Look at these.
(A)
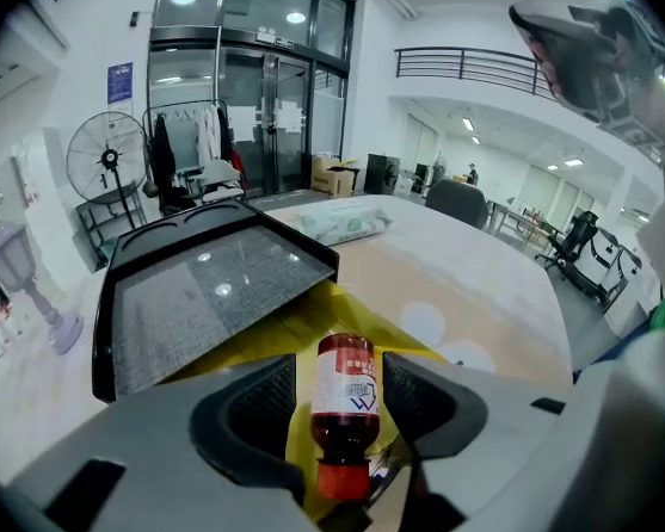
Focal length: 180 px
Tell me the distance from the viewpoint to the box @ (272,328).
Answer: 183 mm
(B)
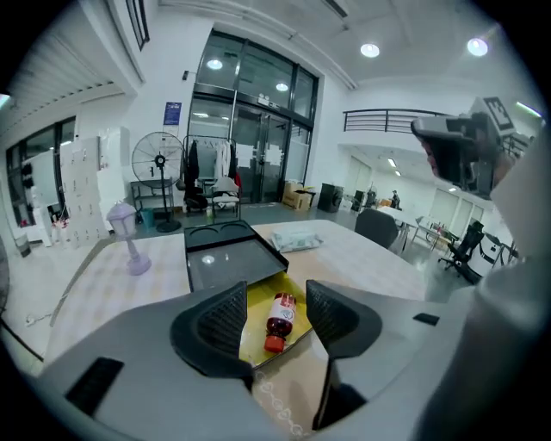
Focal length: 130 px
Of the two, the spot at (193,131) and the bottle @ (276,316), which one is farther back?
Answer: the spot at (193,131)
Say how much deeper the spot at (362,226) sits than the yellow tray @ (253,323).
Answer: 1062 mm
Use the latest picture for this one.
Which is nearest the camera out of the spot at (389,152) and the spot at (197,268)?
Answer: the spot at (197,268)
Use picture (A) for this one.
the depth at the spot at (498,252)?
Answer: 404 mm
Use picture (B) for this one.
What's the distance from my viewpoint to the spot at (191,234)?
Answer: 345 mm
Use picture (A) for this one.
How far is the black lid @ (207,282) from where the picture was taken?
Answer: 160 mm
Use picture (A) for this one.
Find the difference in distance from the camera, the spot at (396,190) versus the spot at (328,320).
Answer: 4303 mm
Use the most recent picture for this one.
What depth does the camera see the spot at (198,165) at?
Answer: 2463 mm
